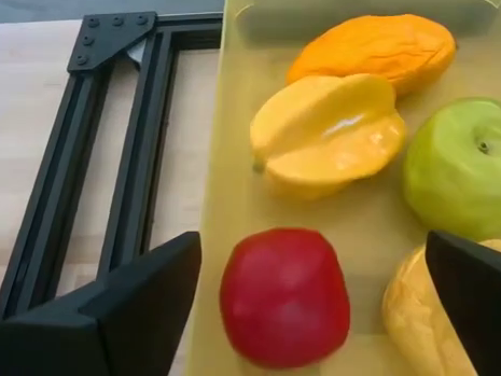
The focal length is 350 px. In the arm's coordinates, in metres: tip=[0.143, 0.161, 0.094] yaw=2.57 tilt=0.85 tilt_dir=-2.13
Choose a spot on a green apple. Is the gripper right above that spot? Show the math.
Green apple: pixel (475, 166)
Where the gripper would land: (312, 285)
Offset right in the picture ≈ 0.079 m
Offset up in the picture ≈ 0.052 m
Picture right, in the arm's axes = (cos(yaw), sin(yaw)) = (cos(2.57), sin(2.57)) = (-0.841, 0.541)
Picture up, in the arm's axes = (-sin(yaw), cos(yaw)) = (-0.541, -0.841)
Move = offset right × picture right + offset up × picture up = 0.079 × (-0.841, 0.541) + 0.052 × (-0.541, -0.841) = (-0.095, -0.001) m
Target = tip + move = (0.143, 0.161) + (-0.095, -0.001) = (0.048, 0.160) m
Distance to move = √((-0.095)² + (-0.001)²) = 0.095 m
Lined up (within 0.02 m)? 0.095 ≥ 0.02, so no
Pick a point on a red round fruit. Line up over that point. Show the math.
Red round fruit: pixel (284, 295)
Where the gripper would land: (312, 285)
Offset right in the picture ≈ -0.012 m
Offset up in the picture ≈ -0.004 m
Picture right, in the arm's axes = (cos(yaw), sin(yaw)) = (cos(2.57), sin(2.57)) = (-0.841, 0.541)
Picture up, in the arm's axes = (-sin(yaw), cos(yaw)) = (-0.541, -0.841)
Move = offset right × picture right + offset up × picture up = -0.012 × (-0.841, 0.541) + (-0.004) × (-0.541, -0.841) = (0.012, -0.003) m
Target = tip + move = (0.143, 0.161) + (0.012, -0.003) = (0.155, 0.158) m
Distance to move = √(0.012² + (-0.003)²) = 0.012 m
Lined up before the move (within 0.02 m)? 0.012 < 0.02, so yes
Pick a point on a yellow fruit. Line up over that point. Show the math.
Yellow fruit: pixel (425, 311)
Where the gripper would land: (312, 285)
Offset right in the picture ≈ 0.049 m
Offset up in the picture ≈ -0.011 m
Picture right, in the arm's axes = (cos(yaw), sin(yaw)) = (cos(2.57), sin(2.57)) = (-0.841, 0.541)
Picture up, in the arm's axes = (-sin(yaw), cos(yaw)) = (-0.541, -0.841)
Move = offset right × picture right + offset up × picture up = 0.049 × (-0.841, 0.541) + (-0.011) × (-0.541, -0.841) = (-0.035, 0.036) m
Target = tip + move = (0.143, 0.161) + (-0.035, 0.036) = (0.108, 0.197) m
Distance to move = √((-0.035)² + 0.036²) = 0.050 m
Lined up before the move (within 0.02 m)? 0.050 ≥ 0.02, so no
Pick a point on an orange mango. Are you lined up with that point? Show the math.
Orange mango: pixel (376, 47)
Where the gripper would land: (312, 285)
Offset right in the picture ≈ 0.047 m
Offset up in the picture ≈ 0.149 m
Picture right, in the arm's axes = (cos(yaw), sin(yaw)) = (cos(2.57), sin(2.57)) = (-0.841, 0.541)
Picture up, in the arm's axes = (-sin(yaw), cos(yaw)) = (-0.541, -0.841)
Move = offset right × picture right + offset up × picture up = 0.047 × (-0.841, 0.541) + 0.149 × (-0.541, -0.841) = (-0.120, -0.100) m
Target = tip + move = (0.143, 0.161) + (-0.120, -0.100) = (0.023, 0.061) m
Distance to move = √((-0.120)² + (-0.100)²) = 0.156 m
Lined up (within 0.02 m)? 0.156 ≥ 0.02, so no
